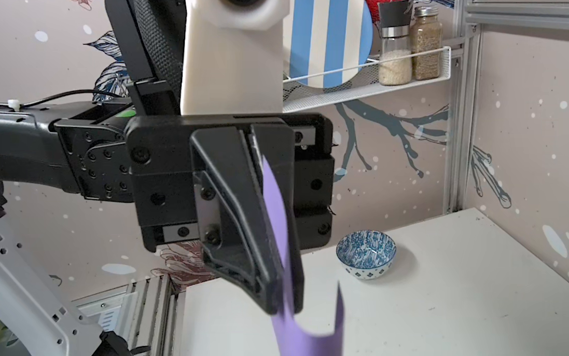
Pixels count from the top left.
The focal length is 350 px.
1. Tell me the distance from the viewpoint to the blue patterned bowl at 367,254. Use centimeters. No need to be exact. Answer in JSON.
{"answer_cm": 72}
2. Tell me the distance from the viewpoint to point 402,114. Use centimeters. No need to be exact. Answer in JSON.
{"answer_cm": 79}
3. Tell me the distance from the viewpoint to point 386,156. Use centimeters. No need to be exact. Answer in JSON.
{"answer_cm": 82}
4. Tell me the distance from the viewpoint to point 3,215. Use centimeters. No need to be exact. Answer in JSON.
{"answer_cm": 41}
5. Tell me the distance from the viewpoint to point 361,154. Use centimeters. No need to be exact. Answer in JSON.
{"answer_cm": 80}
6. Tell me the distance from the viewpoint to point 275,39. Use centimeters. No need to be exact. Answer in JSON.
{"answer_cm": 17}
